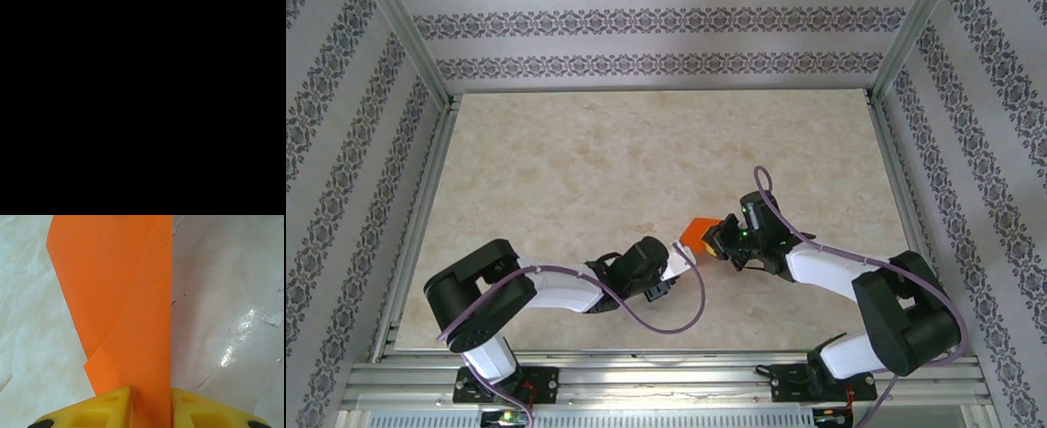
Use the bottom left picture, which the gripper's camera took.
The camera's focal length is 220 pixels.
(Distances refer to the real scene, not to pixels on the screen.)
Pixel x=242, y=219 and pixel x=20, y=230 are 16.8 cm apart.
The z-distance from the camera to pixel x=48, y=266 is 15.8 cm.
Out of pixel x=134, y=347 and pixel x=2, y=417, the one further from the camera is pixel x=2, y=417.
The camera is separated from pixel x=242, y=420 by 6.4 cm.
From the lens, pixel x=242, y=219 is about 12.2 cm away.
The camera's distance to pixel x=48, y=332 comes out to 14.2 cm.
The distance from the camera to pixel x=20, y=230 is 18.0 cm.
